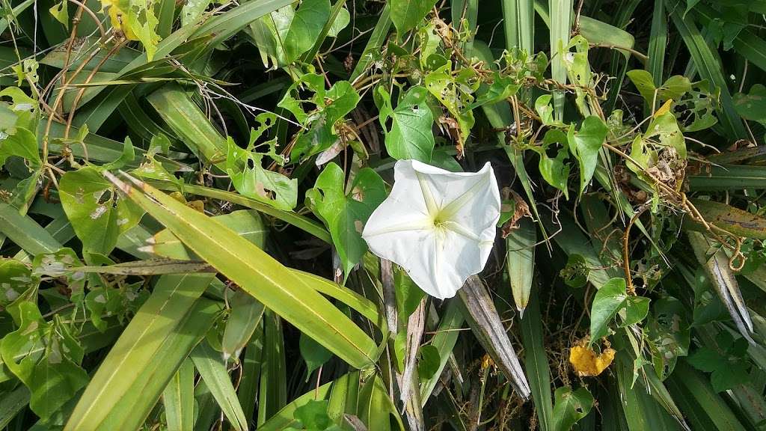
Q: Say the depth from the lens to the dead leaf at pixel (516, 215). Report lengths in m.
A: 0.551 meters
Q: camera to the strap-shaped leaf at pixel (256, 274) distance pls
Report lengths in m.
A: 0.431 meters
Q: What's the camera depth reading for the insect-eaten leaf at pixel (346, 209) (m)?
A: 0.490 meters
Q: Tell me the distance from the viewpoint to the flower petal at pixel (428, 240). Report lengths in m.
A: 0.483 meters
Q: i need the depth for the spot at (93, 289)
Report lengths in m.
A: 0.486 meters
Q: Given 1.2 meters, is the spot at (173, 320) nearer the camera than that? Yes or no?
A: yes
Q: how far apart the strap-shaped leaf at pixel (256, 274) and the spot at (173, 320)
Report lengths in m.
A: 0.089 meters
